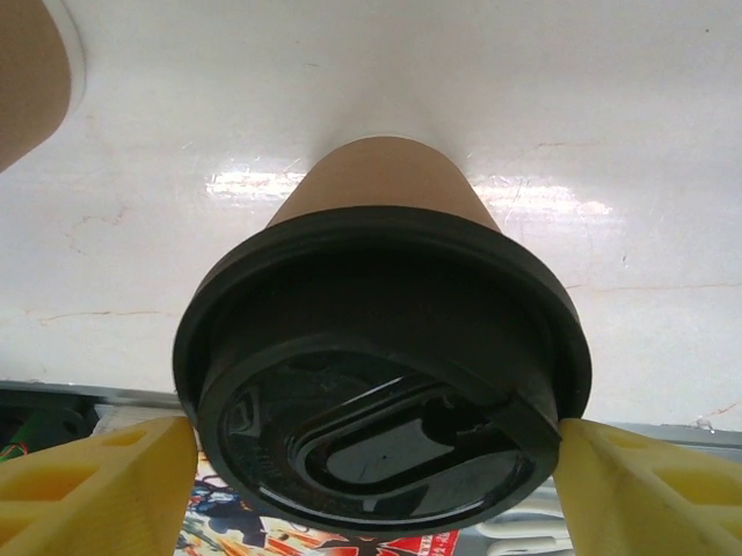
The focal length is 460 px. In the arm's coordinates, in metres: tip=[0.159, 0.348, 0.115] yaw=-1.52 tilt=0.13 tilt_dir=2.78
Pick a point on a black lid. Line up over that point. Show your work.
Black lid: pixel (383, 382)
Where the gripper would land: (375, 440)
Error right in the picture: about 0.001 m
Error up in the picture: about 0.023 m
Picture right, in the arm's axes = (cos(yaw), sin(yaw)) = (cos(-1.52), sin(-1.52)) = (0.051, -0.999)
Picture up, in the arm's axes = (-sin(yaw), cos(yaw)) = (0.999, 0.051)
Move = error right * picture right + error up * picture up = 0.001 * (0.051, -0.999) + 0.023 * (0.999, 0.051) = (0.023, 0.000) m
Target = tip + move = (0.159, 0.348) + (0.023, 0.000) = (0.182, 0.348) m
Distance to move = sqrt(0.023^2 + 0.000^2) = 0.023 m
Lined up before moving (within 0.02 m)? 0.023 >= 0.02, so no
